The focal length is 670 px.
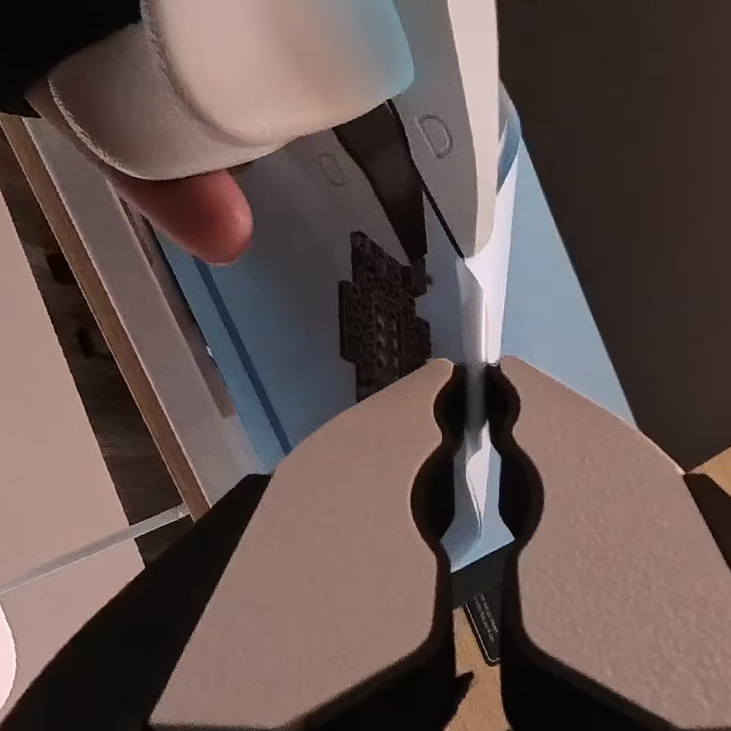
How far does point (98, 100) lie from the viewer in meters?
0.123

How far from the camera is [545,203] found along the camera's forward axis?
20.0 cm

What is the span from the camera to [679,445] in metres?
0.204

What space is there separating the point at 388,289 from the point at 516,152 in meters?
0.053

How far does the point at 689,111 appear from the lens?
8.76 inches

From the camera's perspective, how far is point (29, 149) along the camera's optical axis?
0.186m

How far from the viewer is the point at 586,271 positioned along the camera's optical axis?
0.667 ft

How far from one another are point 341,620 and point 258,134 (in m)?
0.070

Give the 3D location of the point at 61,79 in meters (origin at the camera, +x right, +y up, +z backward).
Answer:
(-0.047, 0.046, -0.122)

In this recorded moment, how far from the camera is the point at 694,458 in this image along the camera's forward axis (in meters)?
0.204

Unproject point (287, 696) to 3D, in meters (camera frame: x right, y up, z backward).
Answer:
(-0.007, -0.033, -0.066)

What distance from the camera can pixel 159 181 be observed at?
5.24 inches

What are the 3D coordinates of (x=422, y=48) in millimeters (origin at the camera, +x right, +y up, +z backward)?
(11, 52, -114)

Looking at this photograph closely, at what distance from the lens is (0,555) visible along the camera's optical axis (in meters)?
0.327
